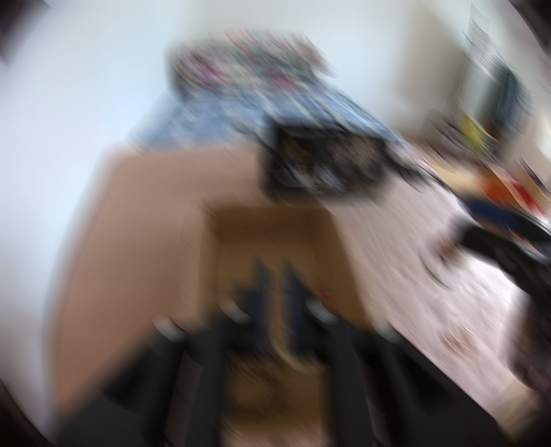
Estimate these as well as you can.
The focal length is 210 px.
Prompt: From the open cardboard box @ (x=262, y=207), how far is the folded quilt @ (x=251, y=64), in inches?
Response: Approx. 36 inches.

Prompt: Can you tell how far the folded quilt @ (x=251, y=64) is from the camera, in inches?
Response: Approx. 33 inches.

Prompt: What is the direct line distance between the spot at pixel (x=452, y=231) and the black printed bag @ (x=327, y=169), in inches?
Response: Approx. 14 inches.

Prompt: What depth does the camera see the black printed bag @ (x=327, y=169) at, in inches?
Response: Approx. 14 inches.

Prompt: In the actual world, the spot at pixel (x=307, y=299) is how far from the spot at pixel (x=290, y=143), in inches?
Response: Approx. 11 inches.

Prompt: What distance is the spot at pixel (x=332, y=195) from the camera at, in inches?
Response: Approx. 15 inches.

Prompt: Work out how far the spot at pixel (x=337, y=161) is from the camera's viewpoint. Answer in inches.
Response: Approx. 14 inches.

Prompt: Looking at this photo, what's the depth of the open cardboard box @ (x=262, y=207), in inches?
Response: Approx. 11 inches.

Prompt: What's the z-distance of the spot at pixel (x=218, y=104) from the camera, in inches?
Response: Approx. 30 inches.

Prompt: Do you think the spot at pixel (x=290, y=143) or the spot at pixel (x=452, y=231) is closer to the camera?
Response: The spot at pixel (x=290, y=143).

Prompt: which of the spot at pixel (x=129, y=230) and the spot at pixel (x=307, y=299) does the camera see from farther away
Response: The spot at pixel (x=129, y=230).

